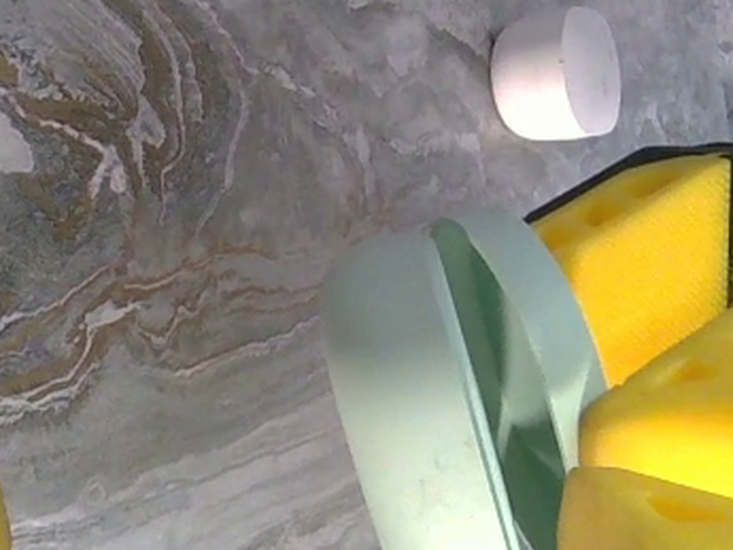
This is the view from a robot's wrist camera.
the mint charging case at (428, 417) camera depth (meters):
0.11
the point at (236, 49) observed depth (meters):
0.16
camera depth of the point at (307, 111) (meters):
0.18
sensor-to-point at (96, 98) distance (meters):
0.13
